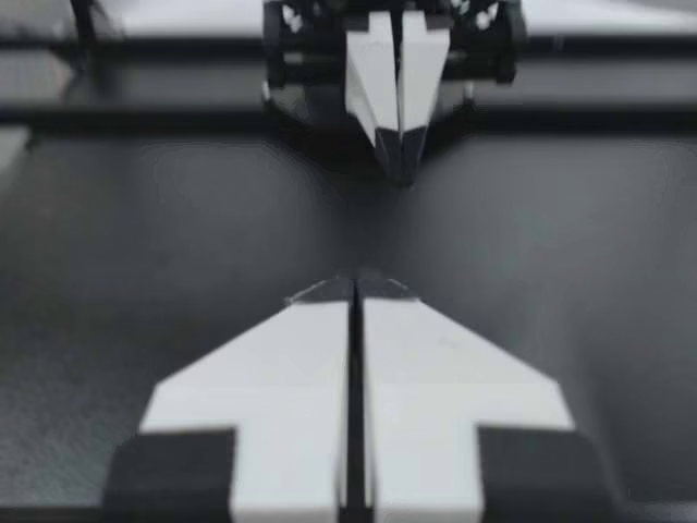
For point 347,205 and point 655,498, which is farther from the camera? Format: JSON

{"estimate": "point 347,205"}

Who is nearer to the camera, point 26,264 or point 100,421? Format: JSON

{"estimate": "point 100,421"}

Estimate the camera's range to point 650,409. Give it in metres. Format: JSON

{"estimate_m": 0.394}

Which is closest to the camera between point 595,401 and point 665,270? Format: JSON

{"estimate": "point 595,401"}

